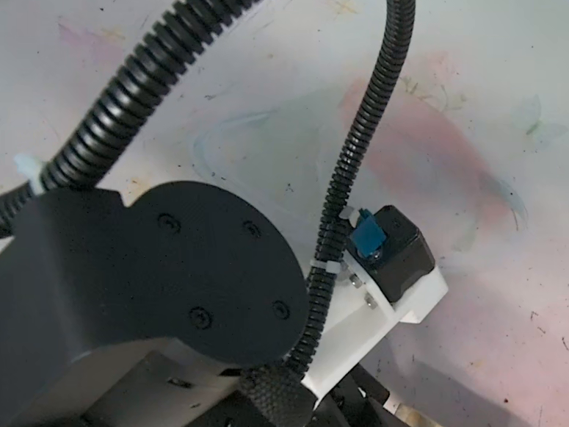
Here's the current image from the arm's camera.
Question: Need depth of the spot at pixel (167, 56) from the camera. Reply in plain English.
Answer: Around 0.130 meters.

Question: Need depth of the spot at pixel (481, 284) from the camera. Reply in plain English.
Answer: Around 0.355 meters.

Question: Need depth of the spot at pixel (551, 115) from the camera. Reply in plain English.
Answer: Around 0.384 meters.

